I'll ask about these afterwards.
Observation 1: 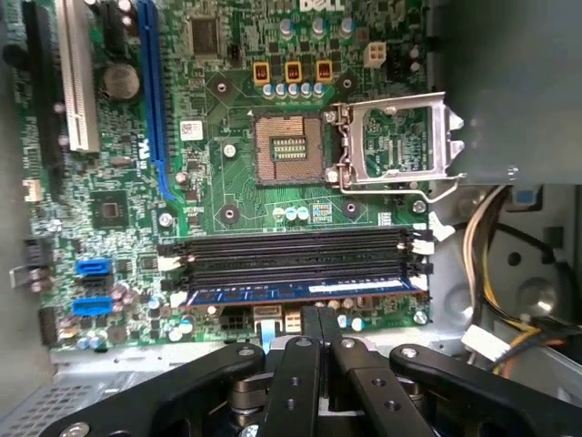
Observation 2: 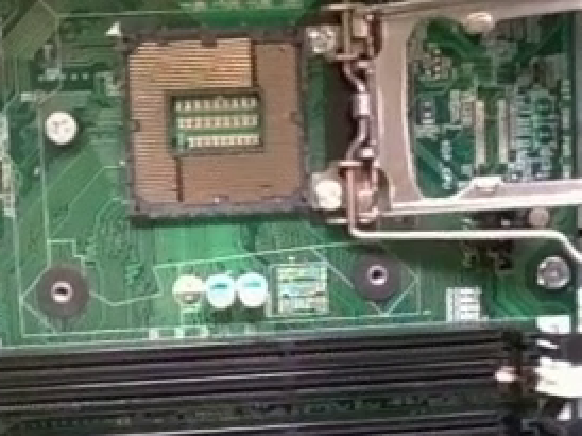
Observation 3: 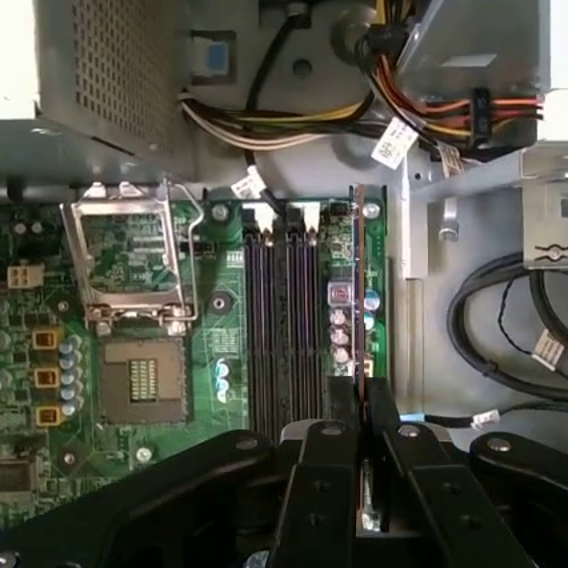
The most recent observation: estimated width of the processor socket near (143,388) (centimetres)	4.1
